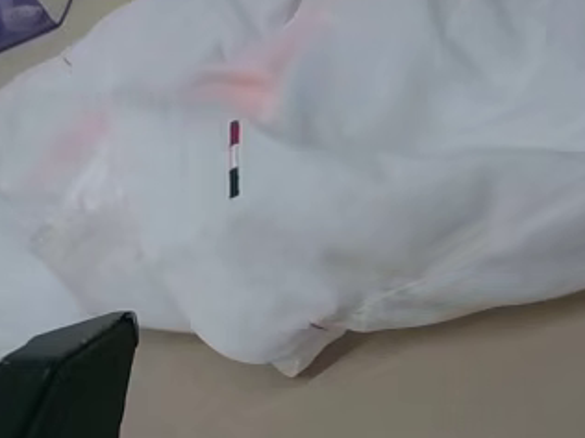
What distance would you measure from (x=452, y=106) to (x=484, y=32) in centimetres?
5.0

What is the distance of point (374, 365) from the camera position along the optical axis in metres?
0.257

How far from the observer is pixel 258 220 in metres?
0.276

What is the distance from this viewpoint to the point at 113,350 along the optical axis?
9.4cm

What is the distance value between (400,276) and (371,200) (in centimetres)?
2.9

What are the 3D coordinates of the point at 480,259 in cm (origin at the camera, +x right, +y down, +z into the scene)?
(6.4, 1.4, 25.0)

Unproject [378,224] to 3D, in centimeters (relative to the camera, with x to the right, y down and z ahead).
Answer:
(3.0, 0.2, 26.1)

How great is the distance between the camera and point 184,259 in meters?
0.290

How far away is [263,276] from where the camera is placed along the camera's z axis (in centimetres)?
27.5

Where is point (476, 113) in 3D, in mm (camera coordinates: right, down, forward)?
(77, -44, 315)

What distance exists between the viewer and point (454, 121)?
31.7 centimetres

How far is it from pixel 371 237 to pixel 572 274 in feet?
0.227

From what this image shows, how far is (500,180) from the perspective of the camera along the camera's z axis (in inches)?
9.89

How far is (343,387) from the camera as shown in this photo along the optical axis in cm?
25.6

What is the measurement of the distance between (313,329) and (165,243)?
7.2cm

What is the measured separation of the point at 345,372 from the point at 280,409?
0.089 ft

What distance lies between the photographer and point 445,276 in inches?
9.96

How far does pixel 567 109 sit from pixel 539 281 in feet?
0.291
